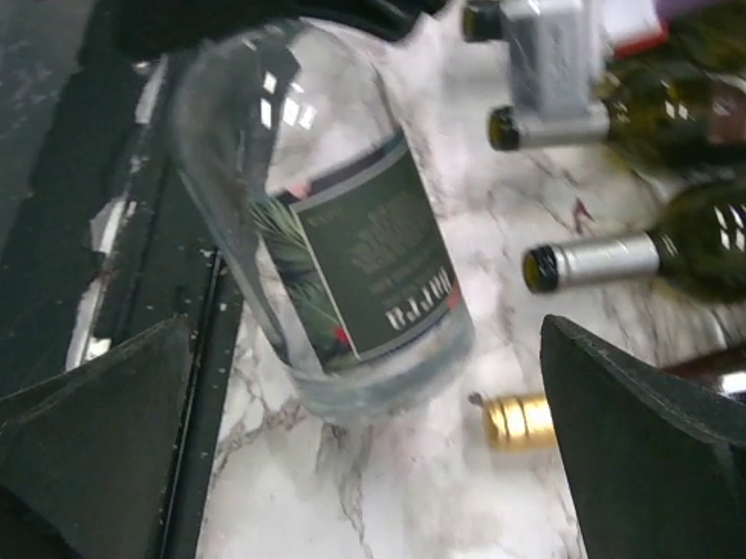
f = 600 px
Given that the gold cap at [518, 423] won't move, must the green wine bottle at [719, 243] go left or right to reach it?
Left.
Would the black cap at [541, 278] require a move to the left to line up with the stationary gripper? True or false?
True.
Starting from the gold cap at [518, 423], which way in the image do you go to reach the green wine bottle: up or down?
Up.
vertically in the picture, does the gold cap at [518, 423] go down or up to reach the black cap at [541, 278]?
Up.
